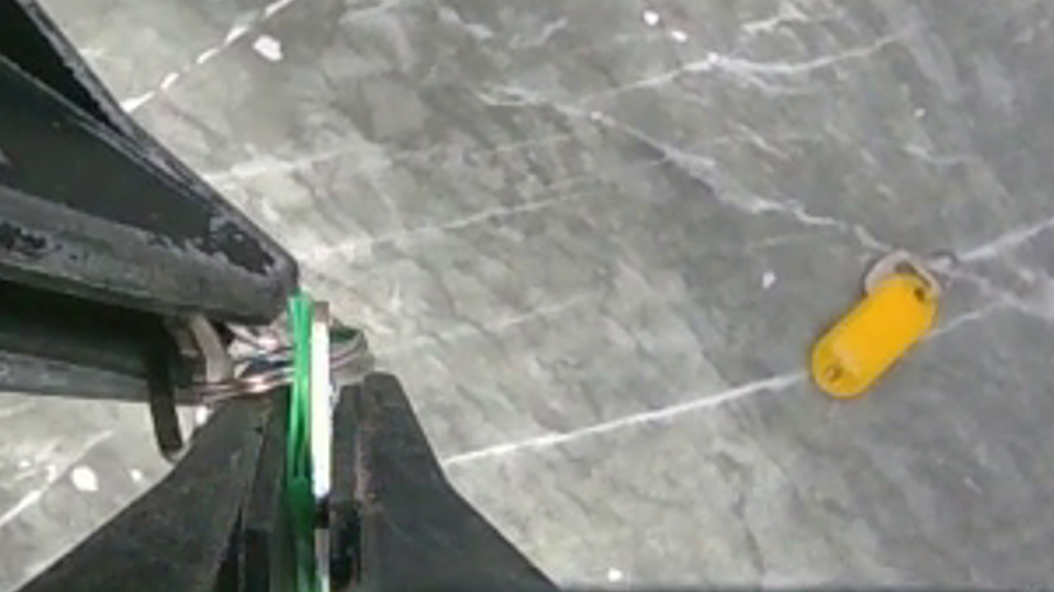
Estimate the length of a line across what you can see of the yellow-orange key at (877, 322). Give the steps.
Actual size ≈ 5.1 cm
Opposite edges: (817, 383), (926, 274)
Size in the image = √((926 − 817)² + (383 − 274)²) = 154 px
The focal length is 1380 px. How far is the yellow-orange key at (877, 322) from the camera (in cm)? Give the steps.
Depth = focal length × actual size ÷ size in the image = 1380 × 5.1 ÷ 154 = 45.7 cm
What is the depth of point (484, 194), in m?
0.433
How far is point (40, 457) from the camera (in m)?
0.416
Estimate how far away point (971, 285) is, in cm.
46.1
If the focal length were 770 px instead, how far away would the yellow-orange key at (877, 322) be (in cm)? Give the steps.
Depth = focal length × actual size ÷ size in the image = 770 × 5.1 ÷ 154 = 25.5 cm
